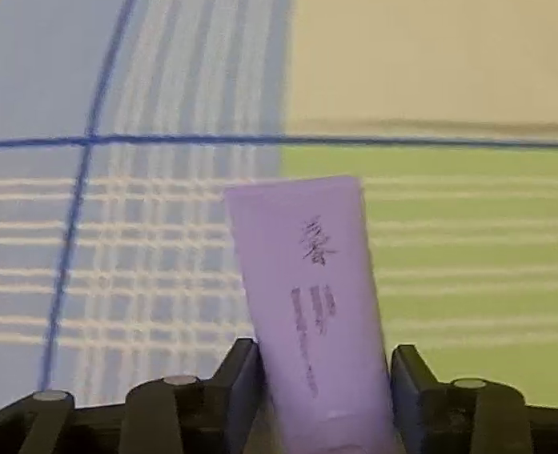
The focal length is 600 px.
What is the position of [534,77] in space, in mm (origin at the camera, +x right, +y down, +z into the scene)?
(97, -58, 210)

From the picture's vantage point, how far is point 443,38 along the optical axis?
219 mm

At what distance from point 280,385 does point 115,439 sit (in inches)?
1.87

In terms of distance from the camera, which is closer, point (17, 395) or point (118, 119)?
point (17, 395)

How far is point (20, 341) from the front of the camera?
17.3 centimetres

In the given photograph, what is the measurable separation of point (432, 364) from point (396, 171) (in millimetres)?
65

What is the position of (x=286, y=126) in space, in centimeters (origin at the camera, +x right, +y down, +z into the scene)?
(0.2, -3.4, 20.3)

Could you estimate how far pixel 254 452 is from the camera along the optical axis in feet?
0.501

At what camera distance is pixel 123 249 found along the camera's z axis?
7.30 inches

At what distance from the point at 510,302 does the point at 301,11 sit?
0.138 m

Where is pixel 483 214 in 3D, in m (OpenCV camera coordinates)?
(0.066, -0.004, 0.185)

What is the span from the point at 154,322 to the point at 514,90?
151 mm

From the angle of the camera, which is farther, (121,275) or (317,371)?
(121,275)

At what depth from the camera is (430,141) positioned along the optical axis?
0.650 feet

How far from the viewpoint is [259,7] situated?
23.1cm

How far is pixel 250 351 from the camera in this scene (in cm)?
13.0

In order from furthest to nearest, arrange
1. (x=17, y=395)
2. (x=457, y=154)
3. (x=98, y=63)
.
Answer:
1. (x=98, y=63)
2. (x=457, y=154)
3. (x=17, y=395)

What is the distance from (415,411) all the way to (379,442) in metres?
0.033

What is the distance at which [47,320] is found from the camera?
17.6cm

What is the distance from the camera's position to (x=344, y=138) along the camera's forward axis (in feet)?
0.657

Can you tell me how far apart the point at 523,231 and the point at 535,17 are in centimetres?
10.5

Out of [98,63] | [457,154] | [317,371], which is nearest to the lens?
[317,371]

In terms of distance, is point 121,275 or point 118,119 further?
point 118,119
